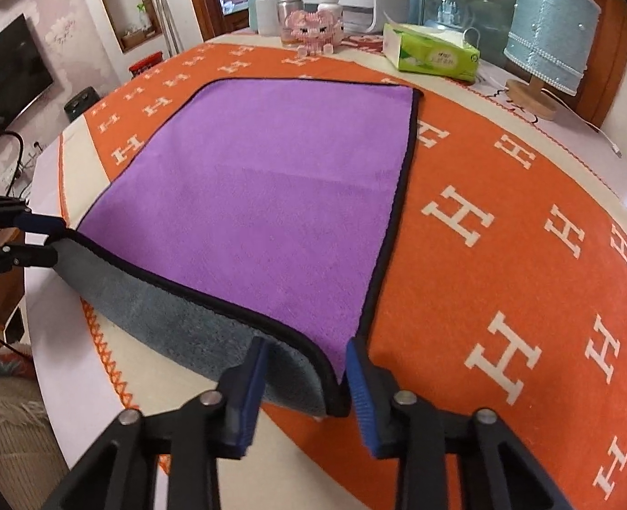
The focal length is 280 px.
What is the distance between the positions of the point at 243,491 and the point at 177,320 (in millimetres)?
105

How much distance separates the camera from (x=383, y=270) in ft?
0.55

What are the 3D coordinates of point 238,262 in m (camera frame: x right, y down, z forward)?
(-0.049, 0.005, 0.177)

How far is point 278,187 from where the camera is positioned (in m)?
0.21

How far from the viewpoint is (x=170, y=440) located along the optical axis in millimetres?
58

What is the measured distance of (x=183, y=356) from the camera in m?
0.14

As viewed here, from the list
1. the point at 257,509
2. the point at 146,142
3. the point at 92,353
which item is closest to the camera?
the point at 257,509

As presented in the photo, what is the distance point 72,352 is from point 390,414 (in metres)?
0.24

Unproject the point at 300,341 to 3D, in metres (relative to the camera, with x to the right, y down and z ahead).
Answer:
(-0.006, 0.039, 0.121)

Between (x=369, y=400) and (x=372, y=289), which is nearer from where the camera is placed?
(x=369, y=400)

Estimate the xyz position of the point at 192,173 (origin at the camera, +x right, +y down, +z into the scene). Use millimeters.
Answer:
(-109, -76, 230)

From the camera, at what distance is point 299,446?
0.396ft

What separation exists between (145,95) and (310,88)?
0.34 m

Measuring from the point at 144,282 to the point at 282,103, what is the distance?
0.778ft

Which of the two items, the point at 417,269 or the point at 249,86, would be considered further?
the point at 249,86

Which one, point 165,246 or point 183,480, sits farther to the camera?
point 165,246

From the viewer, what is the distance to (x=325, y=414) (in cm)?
11.3

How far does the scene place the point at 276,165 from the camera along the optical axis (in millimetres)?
224

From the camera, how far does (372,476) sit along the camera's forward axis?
0.11 metres

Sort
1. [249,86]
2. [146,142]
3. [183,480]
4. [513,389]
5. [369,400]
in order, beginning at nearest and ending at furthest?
[183,480] → [369,400] → [513,389] → [146,142] → [249,86]

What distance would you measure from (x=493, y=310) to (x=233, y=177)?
0.22m

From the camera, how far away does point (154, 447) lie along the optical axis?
57 mm

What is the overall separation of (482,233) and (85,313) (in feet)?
1.05
